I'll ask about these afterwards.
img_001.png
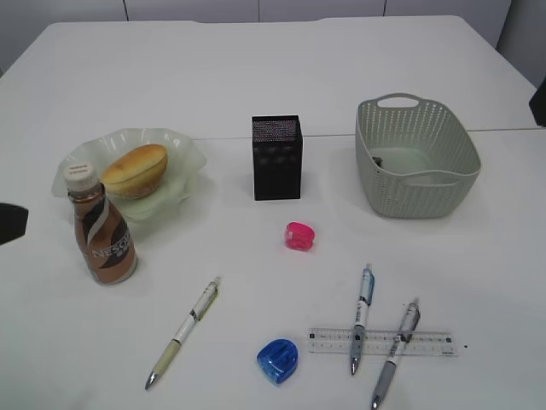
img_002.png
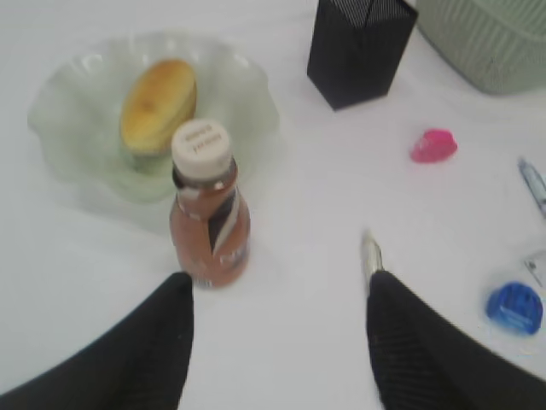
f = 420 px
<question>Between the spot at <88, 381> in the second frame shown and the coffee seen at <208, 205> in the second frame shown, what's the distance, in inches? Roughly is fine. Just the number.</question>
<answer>7</answer>
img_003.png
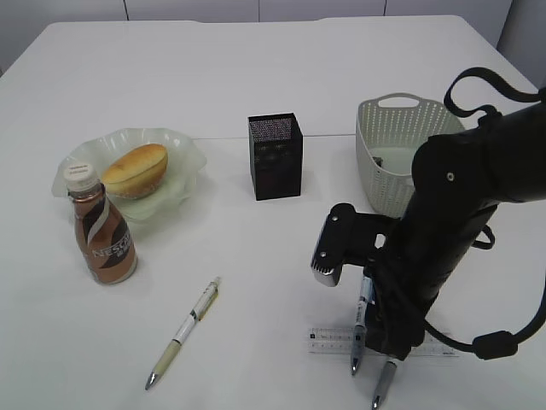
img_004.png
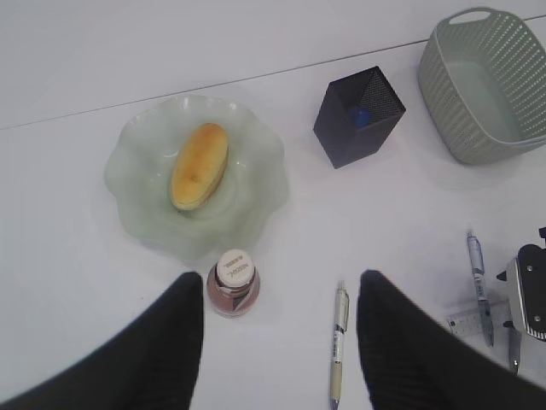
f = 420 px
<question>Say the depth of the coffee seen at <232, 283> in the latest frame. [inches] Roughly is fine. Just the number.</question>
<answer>14</answer>
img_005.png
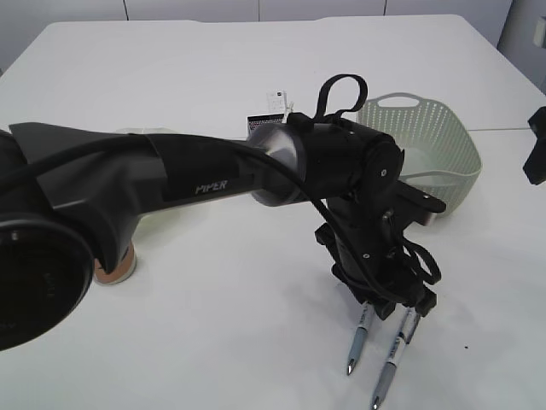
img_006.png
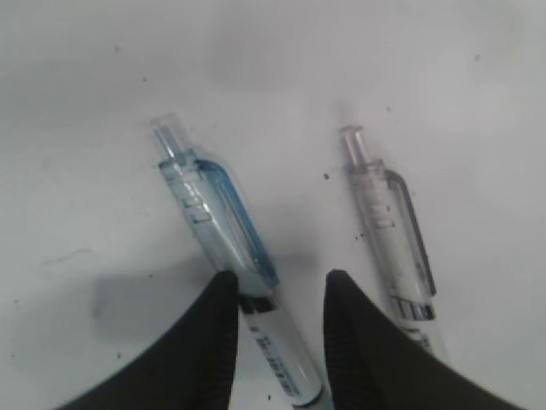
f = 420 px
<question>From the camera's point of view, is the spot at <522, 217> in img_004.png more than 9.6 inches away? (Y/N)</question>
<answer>Y.</answer>
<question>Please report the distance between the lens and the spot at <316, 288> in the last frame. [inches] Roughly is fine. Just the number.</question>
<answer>5</answer>
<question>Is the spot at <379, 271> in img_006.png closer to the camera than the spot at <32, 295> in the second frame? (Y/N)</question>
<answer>Y.</answer>
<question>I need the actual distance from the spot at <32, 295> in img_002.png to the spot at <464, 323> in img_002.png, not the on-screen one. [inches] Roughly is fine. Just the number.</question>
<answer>14</answer>
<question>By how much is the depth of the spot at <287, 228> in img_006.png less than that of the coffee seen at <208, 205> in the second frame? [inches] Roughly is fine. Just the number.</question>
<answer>5</answer>
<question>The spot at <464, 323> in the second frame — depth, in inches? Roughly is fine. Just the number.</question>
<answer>14</answer>
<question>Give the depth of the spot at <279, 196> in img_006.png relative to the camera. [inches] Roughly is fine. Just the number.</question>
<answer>5</answer>
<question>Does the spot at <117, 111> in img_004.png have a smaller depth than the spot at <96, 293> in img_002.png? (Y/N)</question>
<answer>N.</answer>
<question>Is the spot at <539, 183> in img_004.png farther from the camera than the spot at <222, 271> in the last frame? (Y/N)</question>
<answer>Y.</answer>
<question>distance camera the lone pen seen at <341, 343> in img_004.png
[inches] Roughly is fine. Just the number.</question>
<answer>20</answer>
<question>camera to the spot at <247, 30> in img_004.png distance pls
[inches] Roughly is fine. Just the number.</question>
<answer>26</answer>
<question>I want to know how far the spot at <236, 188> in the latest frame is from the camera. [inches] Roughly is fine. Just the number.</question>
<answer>5</answer>
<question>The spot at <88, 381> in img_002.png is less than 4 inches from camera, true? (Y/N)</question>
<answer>Y.</answer>
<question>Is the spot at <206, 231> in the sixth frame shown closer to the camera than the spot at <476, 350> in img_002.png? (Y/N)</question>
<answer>N.</answer>
